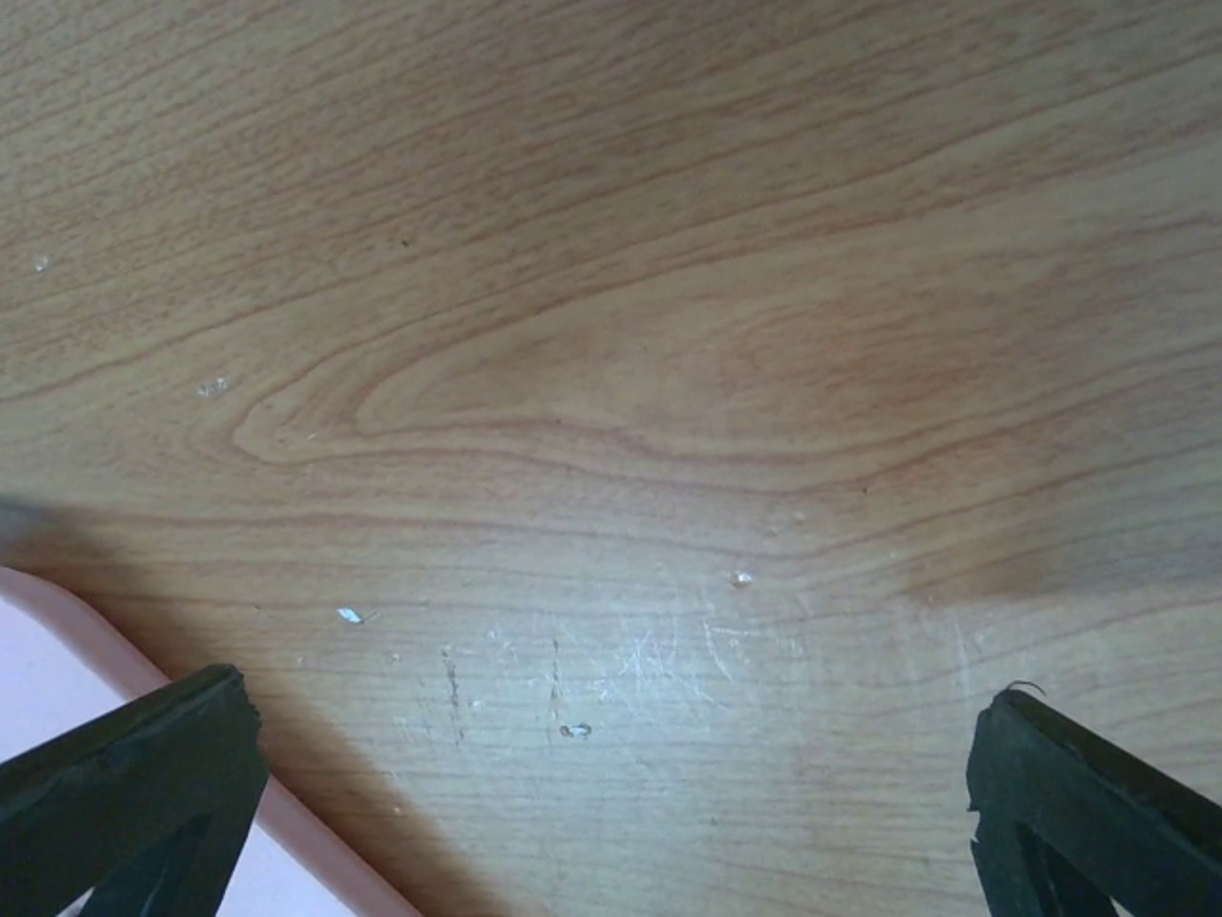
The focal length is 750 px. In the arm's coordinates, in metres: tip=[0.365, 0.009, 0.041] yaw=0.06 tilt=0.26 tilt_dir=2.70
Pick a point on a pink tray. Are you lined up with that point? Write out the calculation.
Pink tray: pixel (69, 669)
Spot straight below the gripper: (665, 603)
Error right in the picture ~ -0.112 m
Error up in the picture ~ -0.021 m
Picture right, in the arm's axes = (cos(yaw), sin(yaw)) = (cos(0.06), sin(0.06)) = (0.998, 0.060)
Picture up, in the arm's axes = (-sin(yaw), cos(yaw)) = (-0.060, 0.998)
Move = error right * picture right + error up * picture up = -0.112 * (0.998, 0.060) + (-0.021) * (-0.060, 0.998) = (-0.111, -0.028) m
New position = tip + move = (0.365, 0.009) + (-0.111, -0.028) = (0.254, -0.019) m
Length of the move = sqrt((-0.111)**2 + (-0.028)**2) = 0.114 m
Lined up (within 0.02 m)? 0.114 >= 0.02, so no
